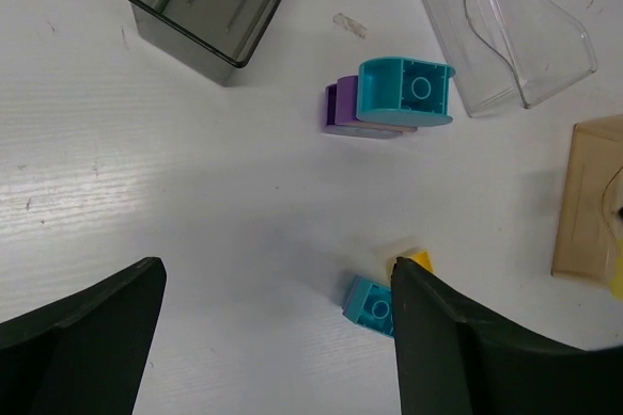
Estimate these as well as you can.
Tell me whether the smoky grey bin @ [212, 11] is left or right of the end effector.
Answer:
Left
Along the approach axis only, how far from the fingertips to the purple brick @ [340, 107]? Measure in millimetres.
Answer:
163 mm
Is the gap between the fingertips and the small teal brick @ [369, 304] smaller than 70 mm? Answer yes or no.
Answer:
No
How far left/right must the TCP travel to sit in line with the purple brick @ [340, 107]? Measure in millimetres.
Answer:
Right by 45 mm
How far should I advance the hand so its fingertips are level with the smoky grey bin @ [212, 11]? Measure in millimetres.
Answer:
233 mm
